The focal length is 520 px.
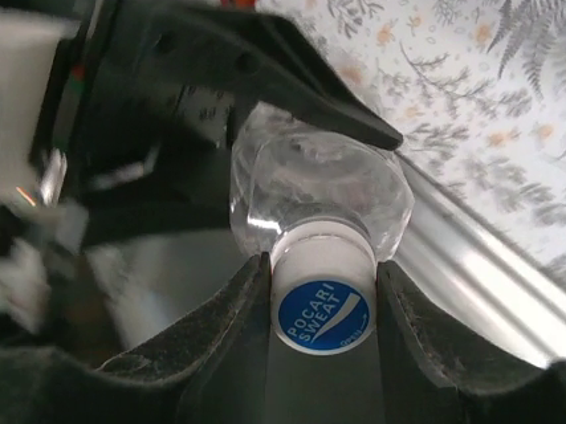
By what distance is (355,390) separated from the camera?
0.54 meters

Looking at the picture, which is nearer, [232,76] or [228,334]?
[228,334]

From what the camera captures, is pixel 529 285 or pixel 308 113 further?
pixel 529 285

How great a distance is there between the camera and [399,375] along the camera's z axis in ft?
0.33

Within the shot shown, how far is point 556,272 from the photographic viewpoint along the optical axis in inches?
15.04

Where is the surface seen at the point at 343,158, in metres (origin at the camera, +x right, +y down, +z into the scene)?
(0.020, -0.017, 0.168)

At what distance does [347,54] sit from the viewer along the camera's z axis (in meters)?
0.57

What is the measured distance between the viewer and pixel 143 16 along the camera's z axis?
0.15 metres

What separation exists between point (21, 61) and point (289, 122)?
3.45 inches

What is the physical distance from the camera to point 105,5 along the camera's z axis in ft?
0.50

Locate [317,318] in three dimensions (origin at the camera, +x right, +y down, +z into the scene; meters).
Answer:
(0.009, 0.027, 0.135)

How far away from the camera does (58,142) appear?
177mm

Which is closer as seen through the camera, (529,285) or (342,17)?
(529,285)

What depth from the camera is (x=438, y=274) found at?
0.47 m

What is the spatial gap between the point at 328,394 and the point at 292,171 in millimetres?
456

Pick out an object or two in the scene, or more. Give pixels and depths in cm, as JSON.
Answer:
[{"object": "white cap", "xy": [324, 306], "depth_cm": 13.3}, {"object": "bottle", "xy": [316, 183], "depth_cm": 16.6}]

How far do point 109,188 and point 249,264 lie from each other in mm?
81

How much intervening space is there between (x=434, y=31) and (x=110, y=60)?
0.39m
